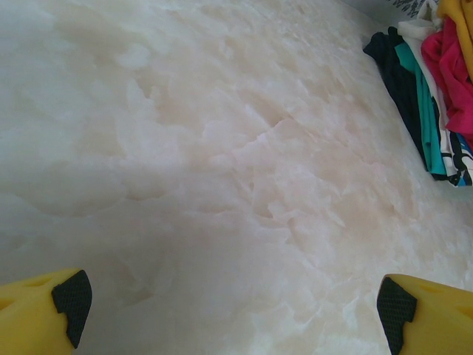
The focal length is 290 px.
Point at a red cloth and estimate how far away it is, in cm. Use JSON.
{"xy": [440, 48], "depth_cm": 34.4}
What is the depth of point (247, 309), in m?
0.14
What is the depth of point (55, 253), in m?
0.11
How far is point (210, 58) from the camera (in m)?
0.21
